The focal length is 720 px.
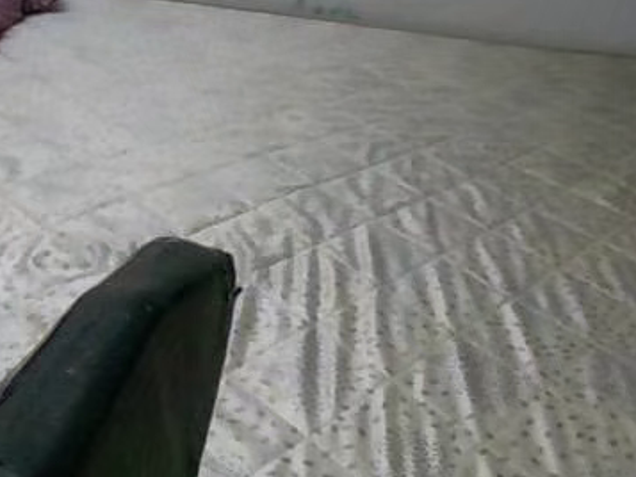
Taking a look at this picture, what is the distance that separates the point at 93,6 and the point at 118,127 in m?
0.471

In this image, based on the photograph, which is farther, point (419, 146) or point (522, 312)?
point (419, 146)

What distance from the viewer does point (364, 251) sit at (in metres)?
0.775

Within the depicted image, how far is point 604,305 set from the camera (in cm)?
73.6

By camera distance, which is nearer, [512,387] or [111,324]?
[111,324]

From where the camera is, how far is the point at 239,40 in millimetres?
1263

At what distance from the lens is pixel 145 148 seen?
0.917m

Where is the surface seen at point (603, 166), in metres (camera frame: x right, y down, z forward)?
(0.414, -0.105, 1.011)

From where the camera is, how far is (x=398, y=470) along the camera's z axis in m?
0.542

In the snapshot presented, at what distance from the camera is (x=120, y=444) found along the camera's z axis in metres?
0.070

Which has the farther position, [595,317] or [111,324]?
[595,317]

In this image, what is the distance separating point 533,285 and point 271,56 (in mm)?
665

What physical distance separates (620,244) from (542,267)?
0.134 m

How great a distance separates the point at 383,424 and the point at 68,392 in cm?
53.6

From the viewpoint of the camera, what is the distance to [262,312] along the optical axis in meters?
0.683

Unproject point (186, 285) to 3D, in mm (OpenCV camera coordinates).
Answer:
(-15, 5, 85)

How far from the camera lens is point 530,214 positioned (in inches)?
34.42

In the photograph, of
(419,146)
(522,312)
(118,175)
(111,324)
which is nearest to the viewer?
(111,324)

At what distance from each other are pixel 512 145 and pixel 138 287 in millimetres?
1010

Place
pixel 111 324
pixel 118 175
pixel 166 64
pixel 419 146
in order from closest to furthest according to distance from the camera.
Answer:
pixel 111 324
pixel 118 175
pixel 419 146
pixel 166 64

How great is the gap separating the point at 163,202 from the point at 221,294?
0.742m

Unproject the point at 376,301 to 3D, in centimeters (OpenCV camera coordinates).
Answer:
(5.8, 6.1, 70.8)

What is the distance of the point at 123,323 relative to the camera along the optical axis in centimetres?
7.4
